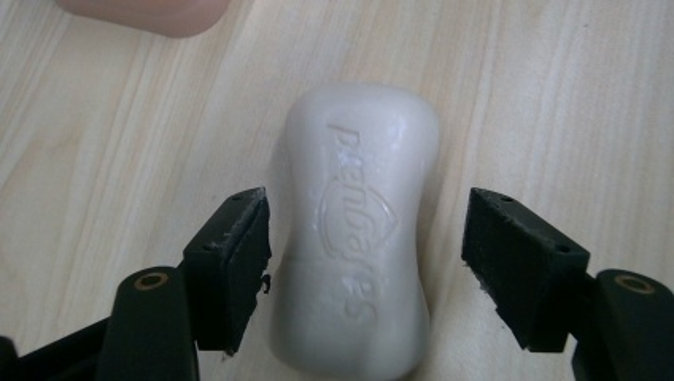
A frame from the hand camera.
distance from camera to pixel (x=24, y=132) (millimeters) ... 145
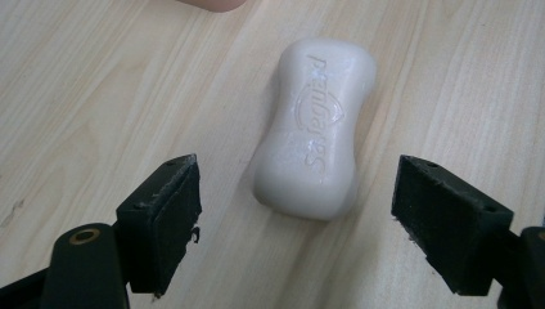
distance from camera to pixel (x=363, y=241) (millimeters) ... 140
